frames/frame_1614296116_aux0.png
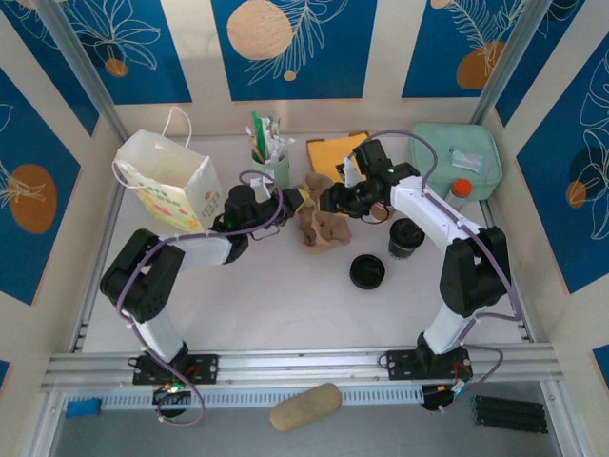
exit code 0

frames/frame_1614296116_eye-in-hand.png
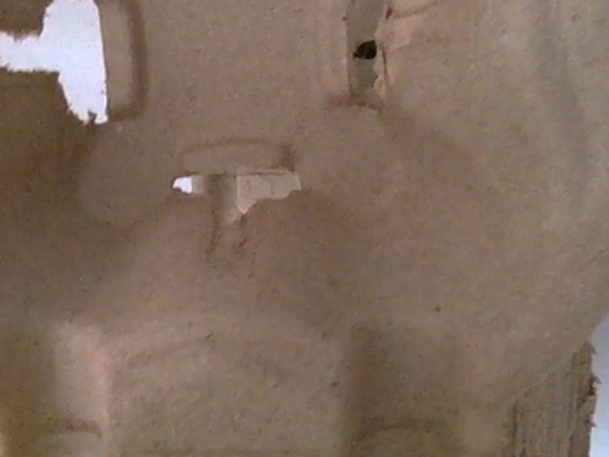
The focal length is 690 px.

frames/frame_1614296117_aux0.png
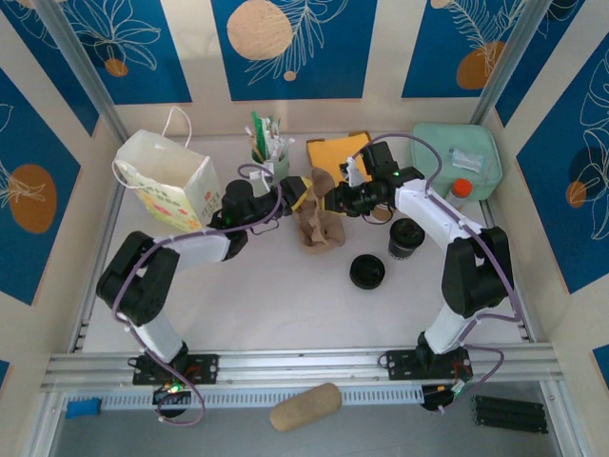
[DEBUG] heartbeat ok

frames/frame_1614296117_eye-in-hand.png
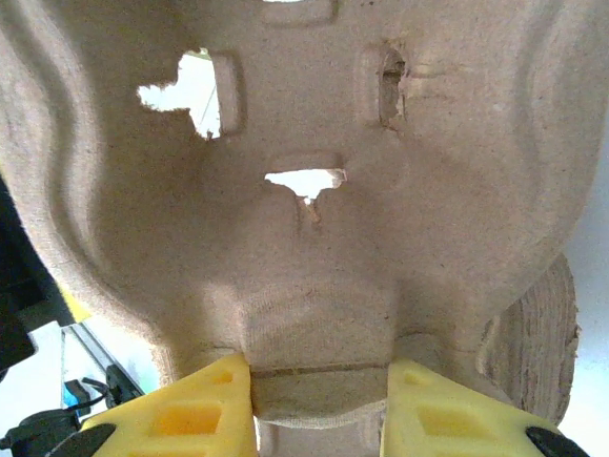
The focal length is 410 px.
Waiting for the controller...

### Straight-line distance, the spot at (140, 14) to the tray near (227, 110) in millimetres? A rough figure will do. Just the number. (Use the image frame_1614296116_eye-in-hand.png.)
18

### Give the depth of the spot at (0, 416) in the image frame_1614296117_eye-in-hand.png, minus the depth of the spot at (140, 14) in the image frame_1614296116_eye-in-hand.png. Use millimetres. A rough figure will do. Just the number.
598

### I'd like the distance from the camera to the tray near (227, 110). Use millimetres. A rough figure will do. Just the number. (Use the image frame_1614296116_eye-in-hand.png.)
101

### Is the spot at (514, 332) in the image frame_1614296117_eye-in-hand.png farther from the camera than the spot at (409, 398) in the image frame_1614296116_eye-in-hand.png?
Yep

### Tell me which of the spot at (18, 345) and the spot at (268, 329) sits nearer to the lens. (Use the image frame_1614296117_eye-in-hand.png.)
spot at (268, 329)

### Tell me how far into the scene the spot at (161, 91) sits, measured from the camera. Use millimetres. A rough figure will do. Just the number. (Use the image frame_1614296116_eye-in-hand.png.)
100

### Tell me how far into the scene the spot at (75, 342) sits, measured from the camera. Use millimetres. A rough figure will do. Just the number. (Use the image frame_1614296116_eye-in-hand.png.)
84

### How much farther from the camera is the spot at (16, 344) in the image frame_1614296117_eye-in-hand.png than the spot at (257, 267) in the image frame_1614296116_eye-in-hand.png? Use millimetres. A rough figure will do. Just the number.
48

